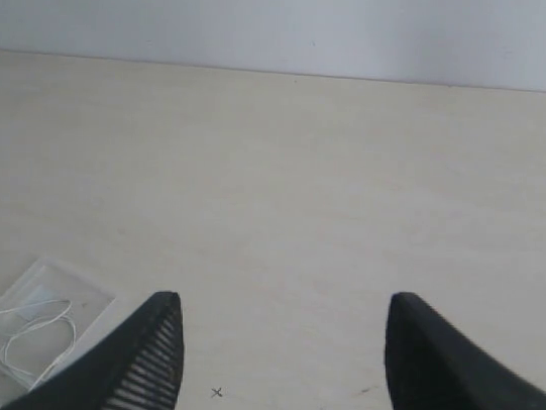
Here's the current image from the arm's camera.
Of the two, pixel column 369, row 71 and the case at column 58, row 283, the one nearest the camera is the case at column 58, row 283.
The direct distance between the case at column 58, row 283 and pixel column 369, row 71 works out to 0.410 m.
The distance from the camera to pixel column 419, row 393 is 0.097 m.
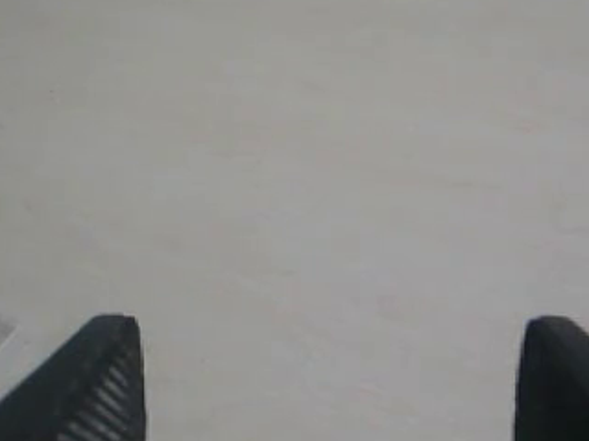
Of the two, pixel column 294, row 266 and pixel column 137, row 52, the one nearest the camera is pixel column 294, row 266.
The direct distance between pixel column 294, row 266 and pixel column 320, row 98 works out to 0.118 m.
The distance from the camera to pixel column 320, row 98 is 0.528 m.
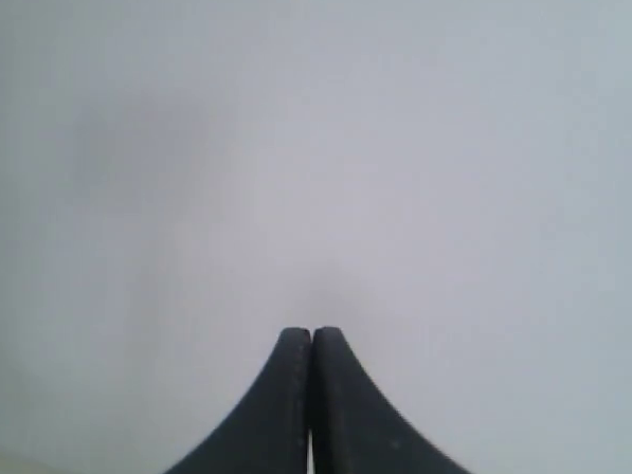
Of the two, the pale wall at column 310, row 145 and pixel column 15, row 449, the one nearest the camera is the pale wall at column 310, row 145.
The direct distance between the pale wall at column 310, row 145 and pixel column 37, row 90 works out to 0.319 m.
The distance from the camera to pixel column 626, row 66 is 0.474 m.
